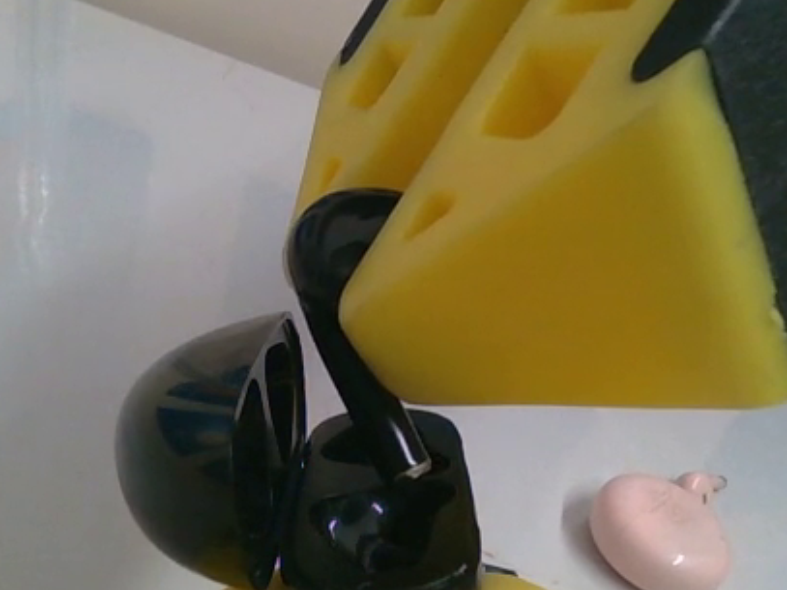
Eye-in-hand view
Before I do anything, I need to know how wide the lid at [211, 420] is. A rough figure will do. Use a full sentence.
Side to side, the width of the lid at [211, 420] is about 0.02 m.
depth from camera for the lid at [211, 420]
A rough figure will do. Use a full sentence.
The estimated depth of the lid at [211, 420] from the camera is 0.08 m.
